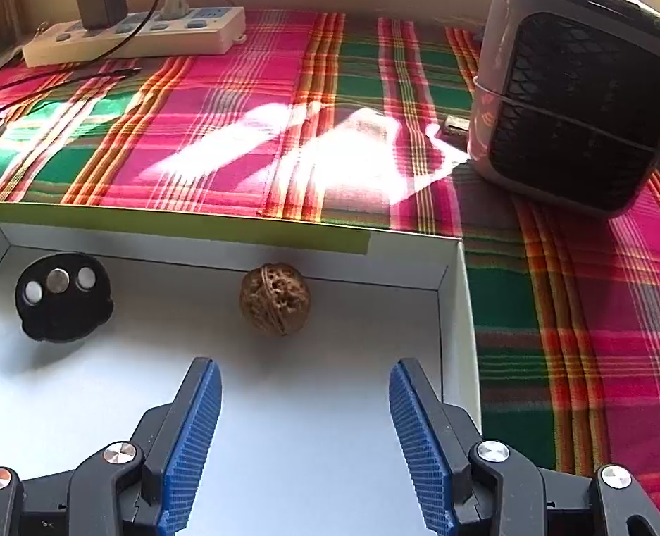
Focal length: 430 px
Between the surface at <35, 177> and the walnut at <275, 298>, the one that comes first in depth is the walnut at <275, 298>.
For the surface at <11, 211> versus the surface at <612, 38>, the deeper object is the surface at <11, 211>.
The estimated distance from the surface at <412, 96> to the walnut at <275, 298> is two hundred twenty-eight millimetres.
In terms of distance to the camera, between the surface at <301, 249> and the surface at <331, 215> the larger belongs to the surface at <331, 215>.
